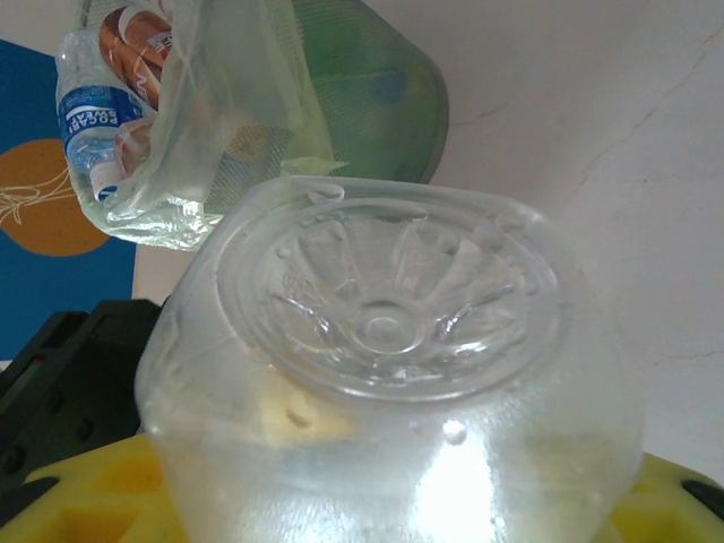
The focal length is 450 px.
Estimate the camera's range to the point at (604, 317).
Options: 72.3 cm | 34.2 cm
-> 34.2 cm
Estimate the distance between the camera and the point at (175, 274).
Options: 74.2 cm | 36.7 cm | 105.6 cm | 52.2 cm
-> 74.2 cm
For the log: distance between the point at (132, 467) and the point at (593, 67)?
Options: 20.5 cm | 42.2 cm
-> 42.2 cm
